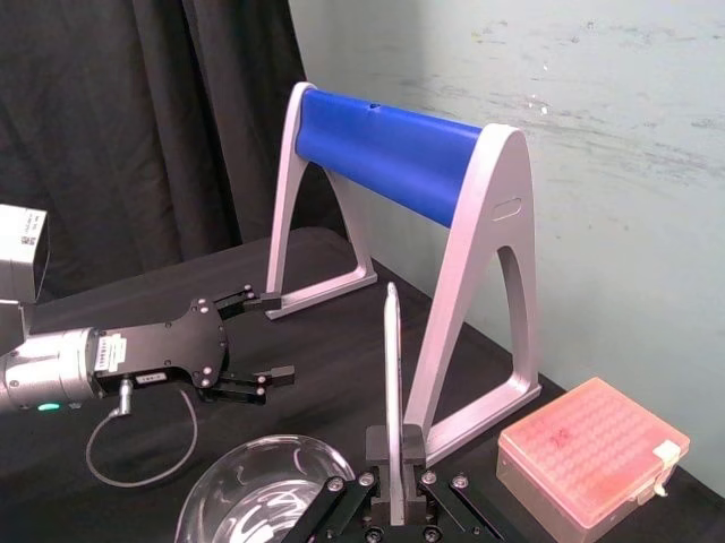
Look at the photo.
<question>Report the depth value at point (x=308, y=453). Reply in plain English.</question>
<answer>Point (x=308, y=453) sits 0.273 m from the camera.</answer>
<question>At what distance from the camera does point (x=383, y=128) appear? Reply in plain English.</question>
<answer>The camera sees point (x=383, y=128) at a depth of 0.359 m.</answer>
<question>Need to know if point (x=449, y=465) is further from the camera than point (x=457, y=255). Yes or no?</question>
<answer>Yes.</answer>
<question>How far is point (x=367, y=87) from me, looking through this camera? Reply in plain English.</question>
<answer>Point (x=367, y=87) sits 1.034 m from the camera.</answer>
